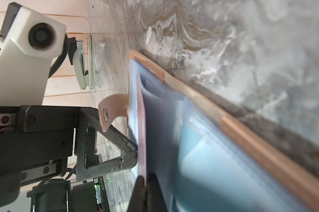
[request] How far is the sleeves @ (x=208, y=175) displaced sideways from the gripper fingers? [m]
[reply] right 0.024 metres
